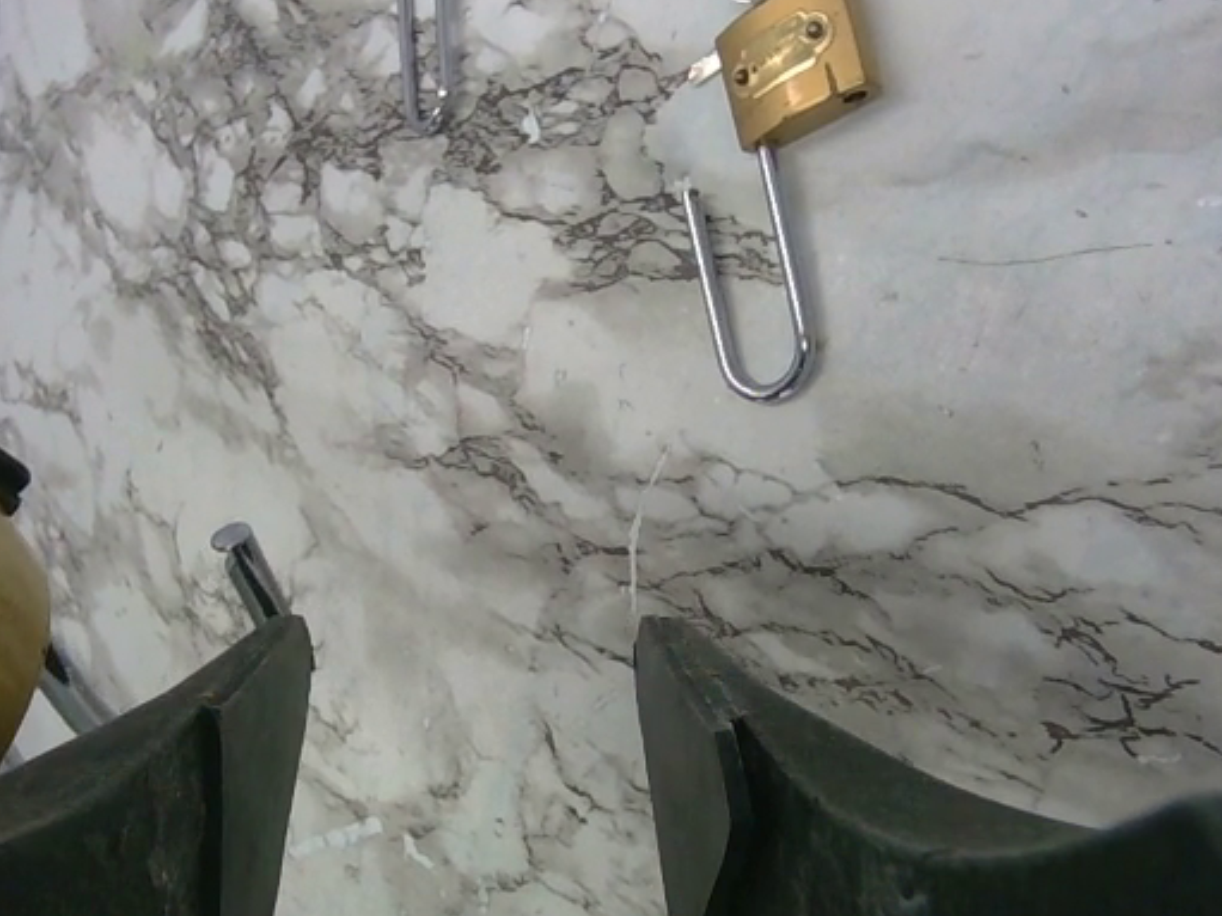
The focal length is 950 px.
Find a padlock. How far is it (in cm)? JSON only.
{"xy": [795, 58], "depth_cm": 18.8}
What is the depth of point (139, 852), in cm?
7.8
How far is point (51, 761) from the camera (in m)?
0.089
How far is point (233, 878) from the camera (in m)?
0.104
